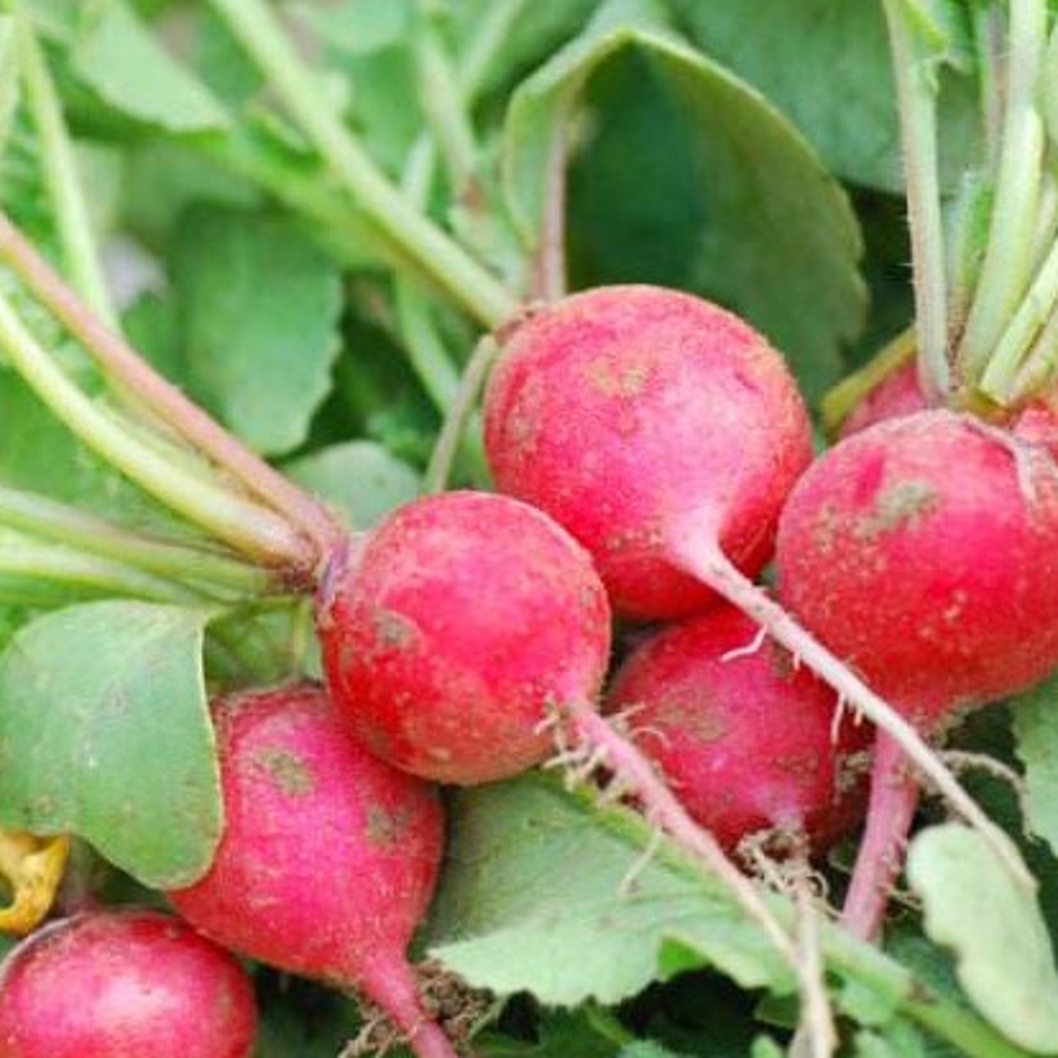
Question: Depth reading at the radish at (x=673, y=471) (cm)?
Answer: 32.0 centimeters

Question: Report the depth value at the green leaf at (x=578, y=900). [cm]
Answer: 31.2 centimeters

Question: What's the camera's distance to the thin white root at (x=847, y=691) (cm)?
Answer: 30.5 centimeters

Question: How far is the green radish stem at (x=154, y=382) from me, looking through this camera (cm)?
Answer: 34.7 centimeters

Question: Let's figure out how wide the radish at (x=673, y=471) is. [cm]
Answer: 2.5 centimeters

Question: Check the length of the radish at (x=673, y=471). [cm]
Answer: 7.1 centimeters

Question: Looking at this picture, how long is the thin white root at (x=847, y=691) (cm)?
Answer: 4.4 centimeters

